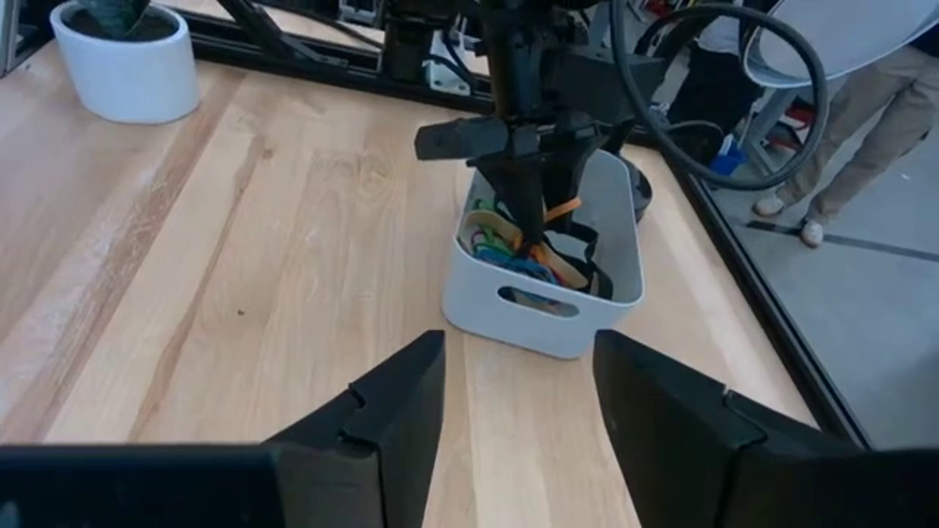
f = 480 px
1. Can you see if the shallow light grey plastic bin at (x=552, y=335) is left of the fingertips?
no
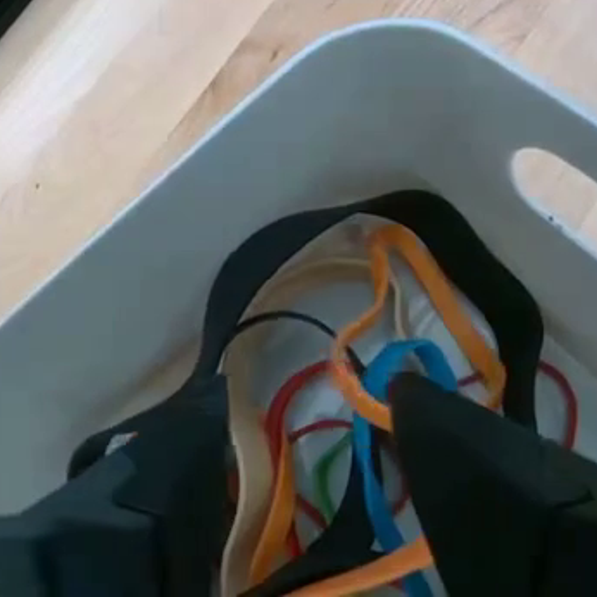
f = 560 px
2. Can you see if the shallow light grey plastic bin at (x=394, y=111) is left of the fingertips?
no
